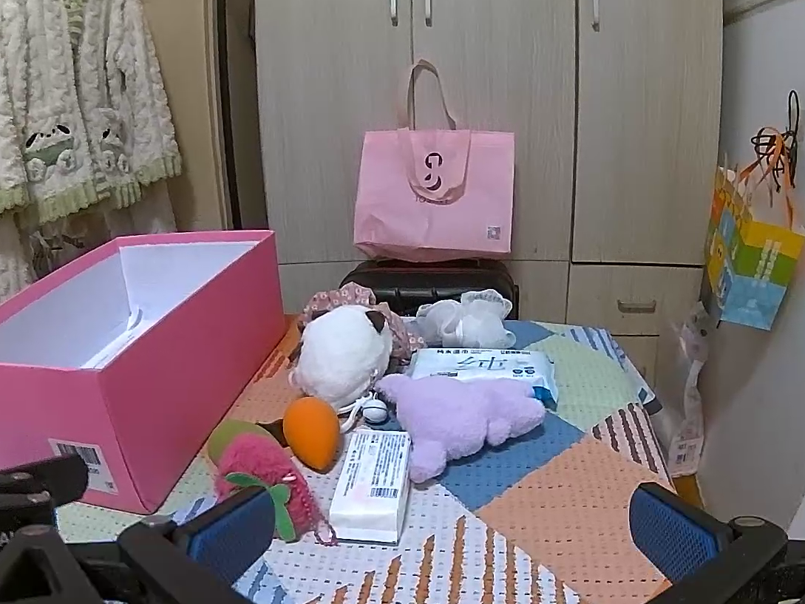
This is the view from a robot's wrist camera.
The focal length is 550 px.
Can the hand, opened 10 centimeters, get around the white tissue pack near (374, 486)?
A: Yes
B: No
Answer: A: Yes
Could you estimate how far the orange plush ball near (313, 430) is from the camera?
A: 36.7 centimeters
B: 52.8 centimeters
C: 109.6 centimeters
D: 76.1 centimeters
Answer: A: 36.7 centimeters
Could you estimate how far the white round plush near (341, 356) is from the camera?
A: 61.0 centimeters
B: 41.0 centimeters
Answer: B: 41.0 centimeters
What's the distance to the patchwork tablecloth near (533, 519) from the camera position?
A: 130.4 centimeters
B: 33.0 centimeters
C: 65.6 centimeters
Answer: B: 33.0 centimeters
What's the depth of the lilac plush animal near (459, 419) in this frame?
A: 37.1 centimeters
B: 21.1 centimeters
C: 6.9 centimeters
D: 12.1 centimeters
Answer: A: 37.1 centimeters
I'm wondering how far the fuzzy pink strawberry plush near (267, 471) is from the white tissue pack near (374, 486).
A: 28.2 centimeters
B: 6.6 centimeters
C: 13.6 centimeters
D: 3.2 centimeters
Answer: B: 6.6 centimeters
